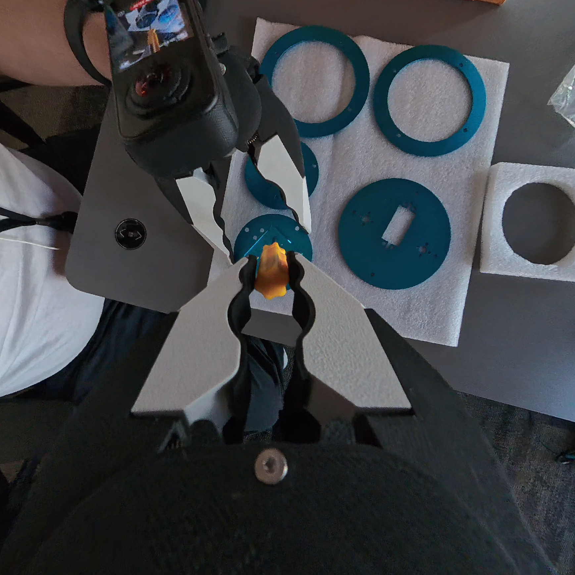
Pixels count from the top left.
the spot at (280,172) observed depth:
20.3cm
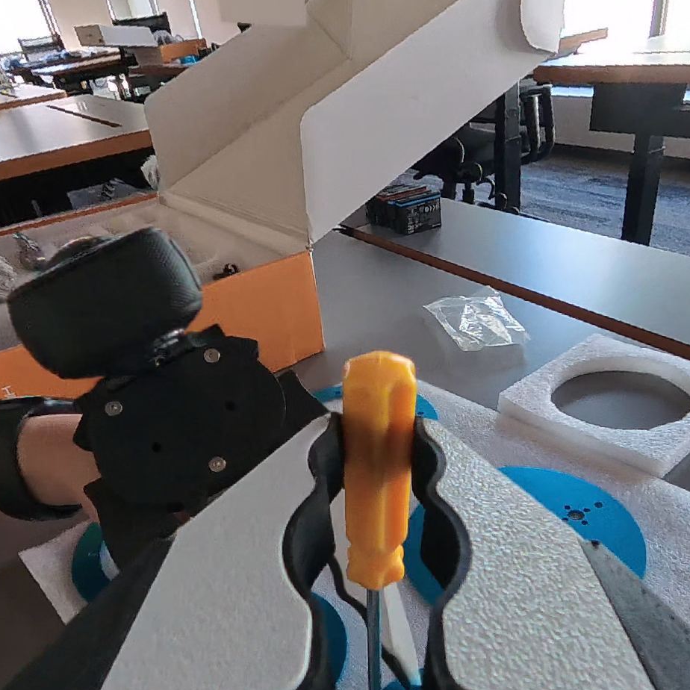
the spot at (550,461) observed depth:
34.3cm
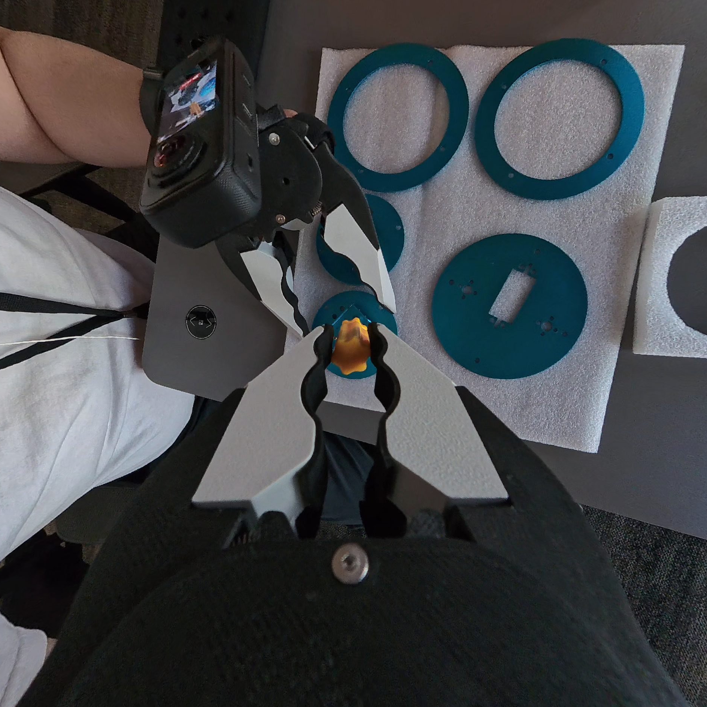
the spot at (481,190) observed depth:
25.4cm
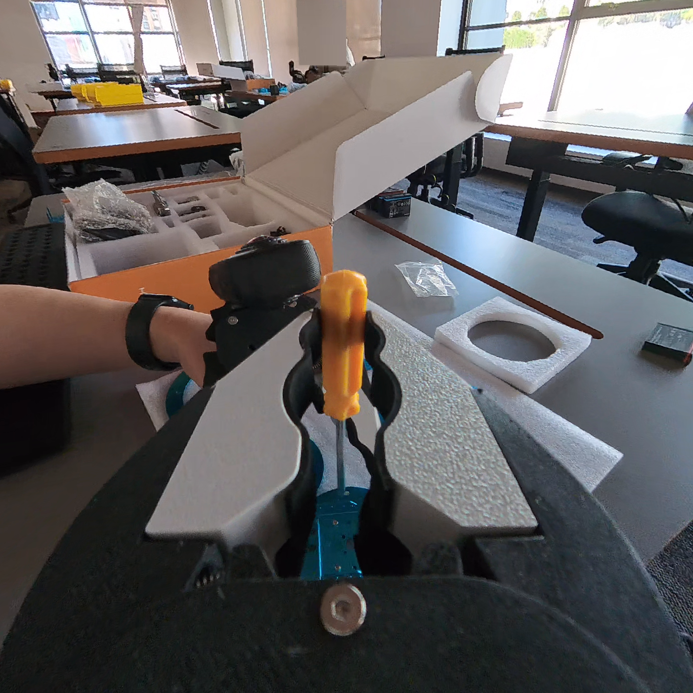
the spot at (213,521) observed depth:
6.5cm
